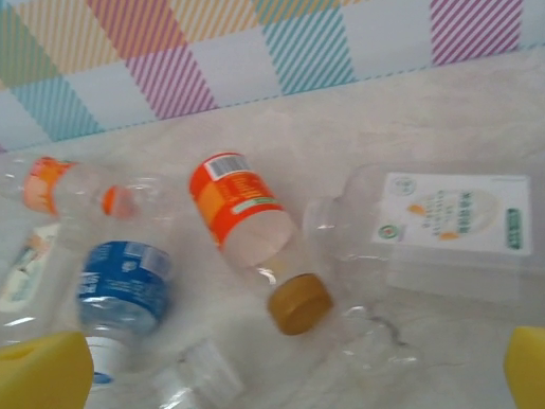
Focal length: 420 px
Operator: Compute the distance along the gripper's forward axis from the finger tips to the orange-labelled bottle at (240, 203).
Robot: about 19.6 centimetres
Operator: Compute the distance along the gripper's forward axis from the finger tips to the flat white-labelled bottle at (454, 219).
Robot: about 14.8 centimetres
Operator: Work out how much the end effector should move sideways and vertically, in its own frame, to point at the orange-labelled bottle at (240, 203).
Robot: left by 3.8 centimetres, down by 6.5 centimetres
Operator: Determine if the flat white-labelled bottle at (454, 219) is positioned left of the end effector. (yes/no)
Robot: no
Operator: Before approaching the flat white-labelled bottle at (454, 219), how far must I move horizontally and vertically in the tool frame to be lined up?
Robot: right by 9.6 centimetres, down by 5.1 centimetres
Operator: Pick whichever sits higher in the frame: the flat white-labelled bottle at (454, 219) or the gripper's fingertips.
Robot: the flat white-labelled bottle at (454, 219)
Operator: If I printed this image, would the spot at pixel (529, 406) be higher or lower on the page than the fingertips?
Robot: lower
